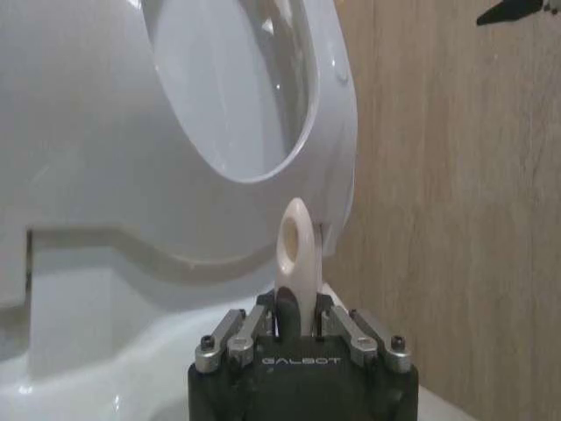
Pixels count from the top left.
(1) What's nearer the camera in this picture, point [367, 124] or point [546, 99]?
(A) point [546, 99]
(B) point [367, 124]
Solution: (A)
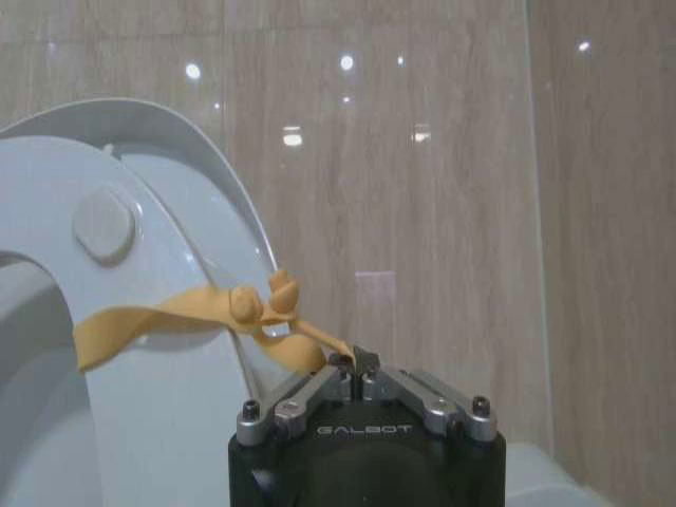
(2) What's nearer the camera in this picture, point [470, 43] or the strap at pixel [158, 317]?
(A) the strap at pixel [158, 317]
(B) point [470, 43]
Solution: (A)
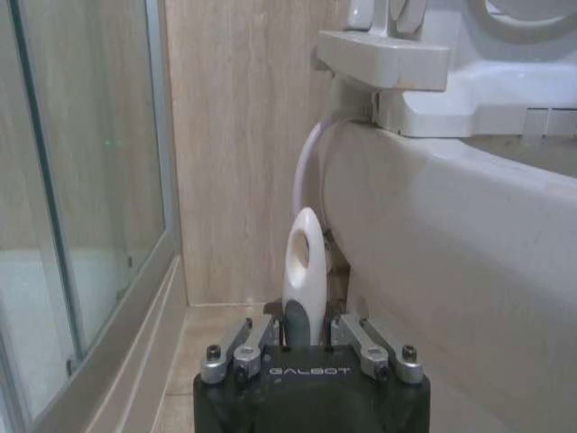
(3) What's nearer the camera in this picture, point [160, 351] or point [177, 213]?
(A) point [160, 351]
(B) point [177, 213]
Solution: (A)
